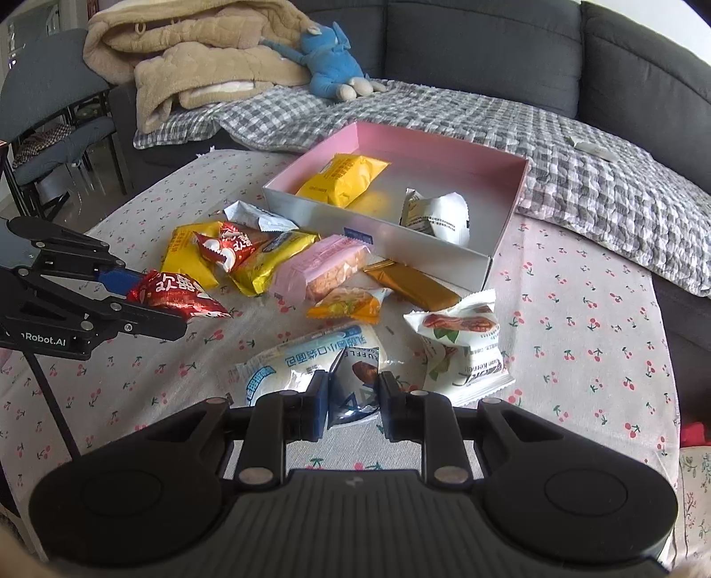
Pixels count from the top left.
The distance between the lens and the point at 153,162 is 31.0 inches.
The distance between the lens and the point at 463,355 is 7.5 inches.
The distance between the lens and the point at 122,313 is 5.7 inches.
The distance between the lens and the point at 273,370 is 8.0 inches.
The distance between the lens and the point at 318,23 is 30.7 inches.
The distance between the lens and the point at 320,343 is 8.5 inches.
